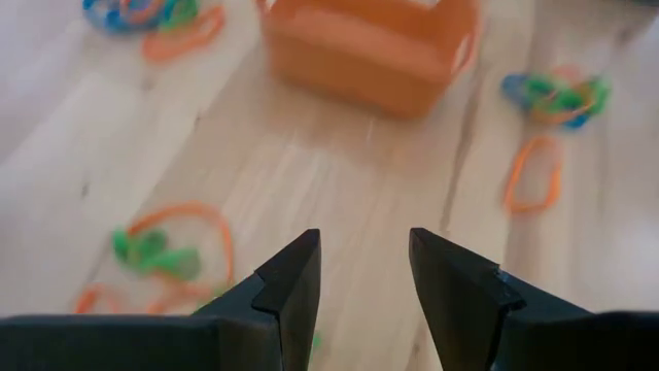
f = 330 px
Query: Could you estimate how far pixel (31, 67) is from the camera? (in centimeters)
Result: 24.0 cm
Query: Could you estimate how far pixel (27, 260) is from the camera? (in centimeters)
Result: 18.6 cm
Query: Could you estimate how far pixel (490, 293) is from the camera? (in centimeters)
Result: 6.3 cm
